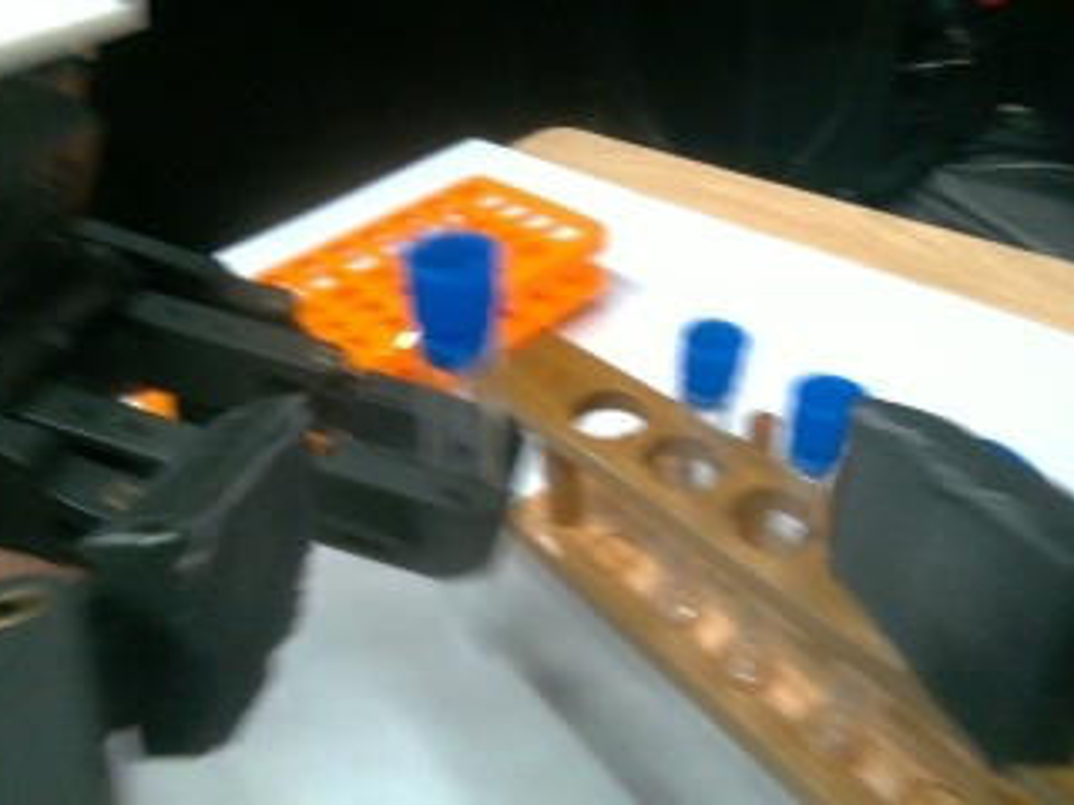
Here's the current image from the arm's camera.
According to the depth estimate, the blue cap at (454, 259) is 117 mm from the camera.
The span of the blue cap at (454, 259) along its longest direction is 22 mm.
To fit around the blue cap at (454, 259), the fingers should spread 13 mm.
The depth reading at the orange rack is 390 mm.
